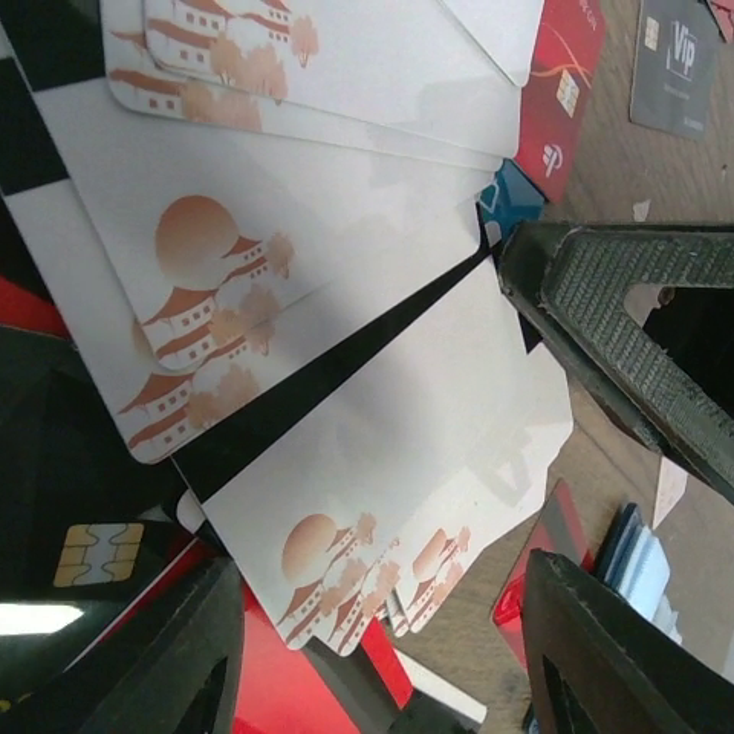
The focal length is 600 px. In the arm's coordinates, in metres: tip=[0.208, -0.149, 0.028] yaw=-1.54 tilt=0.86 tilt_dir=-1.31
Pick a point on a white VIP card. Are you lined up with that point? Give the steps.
White VIP card: at (398, 68)
Going straight down, the gripper lands at: (298, 546)
Gap right in the picture ≈ 0.026 m
Gap up in the picture ≈ 0.083 m
Picture right, in the arm's axes = (cos(yaw), sin(yaw)) = (cos(-1.54), sin(-1.54)) = (0.031, -1.000)
Picture up, in the arm's axes = (-sin(yaw), cos(yaw)) = (1.000, 0.031)
Move = gap right * picture right + gap up * picture up = 0.026 * (0.031, -1.000) + 0.083 * (1.000, 0.031) = (0.084, -0.023) m
Goal = tip + move = (0.208, -0.149) + (0.084, -0.023) = (0.292, -0.172) m
Length of the move = sqrt(0.084^2 + (-0.023)^2) = 0.087 m
Lined up (within 0.02 m)? 0.087 >= 0.02, so no
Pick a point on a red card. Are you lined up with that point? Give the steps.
Red card: at (572, 26)
Going straight down, the gripper lands at: (298, 546)
Gap right in the picture ≈ 0.097 m
Gap up in the picture ≈ 0.104 m
Picture right, in the arm's axes = (cos(yaw), sin(yaw)) = (cos(-1.54), sin(-1.54)) = (0.031, -1.000)
Picture up, in the arm's axes = (-sin(yaw), cos(yaw)) = (1.000, 0.031)
Move = gap right * picture right + gap up * picture up = 0.097 * (0.031, -1.000) + 0.104 * (1.000, 0.031) = (0.107, -0.094) m
Goal = tip + move = (0.208, -0.149) + (0.107, -0.094) = (0.315, -0.243) m
Length of the move = sqrt(0.107^2 + (-0.094)^2) = 0.142 m
Lined up (within 0.02 m)? 0.142 >= 0.02, so no
